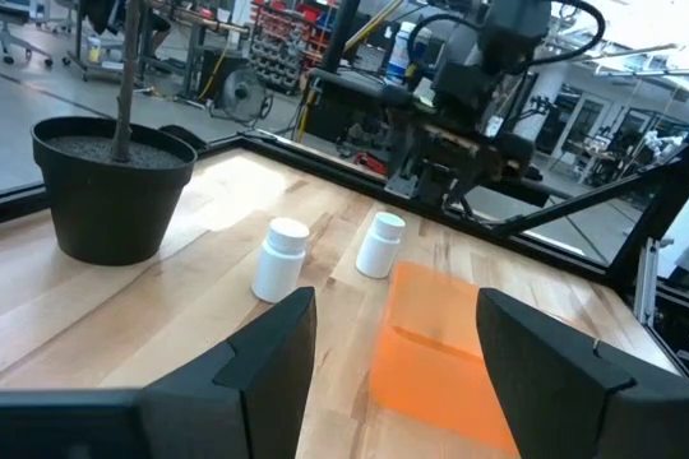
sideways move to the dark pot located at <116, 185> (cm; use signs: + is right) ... -20.0
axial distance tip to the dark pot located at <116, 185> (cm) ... 21.4
